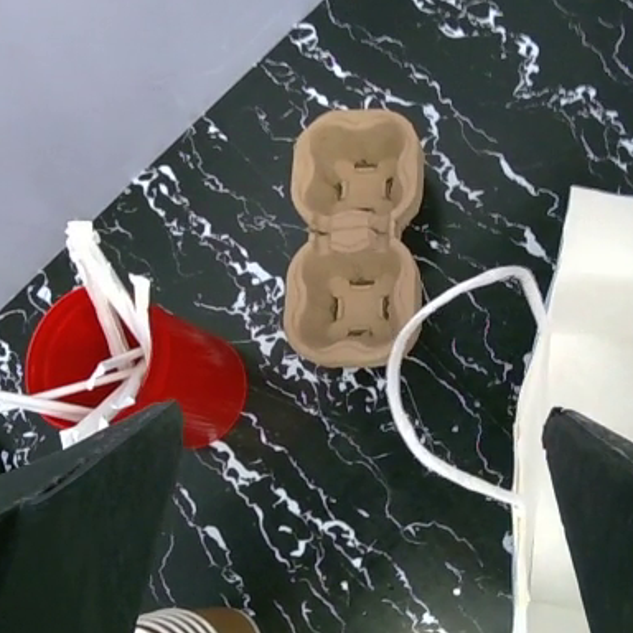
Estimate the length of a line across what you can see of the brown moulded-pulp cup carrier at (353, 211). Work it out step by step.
Real span ~ 21.6 cm
Opposite edges: (351, 367), (355, 111)
Span in pixels = sqrt((355 - 351)**2 + (367 - 111)**2) = 256 px
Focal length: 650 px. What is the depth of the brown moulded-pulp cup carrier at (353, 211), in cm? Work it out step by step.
Distance from the camera = focal length * real span / span in pixels = 650 * 21.6 / 256 = 54.8 cm
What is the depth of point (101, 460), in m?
0.106
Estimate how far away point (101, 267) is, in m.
0.419
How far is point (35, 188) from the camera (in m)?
0.593
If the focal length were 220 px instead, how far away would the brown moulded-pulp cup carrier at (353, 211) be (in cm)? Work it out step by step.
Distance from the camera = focal length * real span / span in pixels = 220 * 21.6 / 256 = 18.6 cm
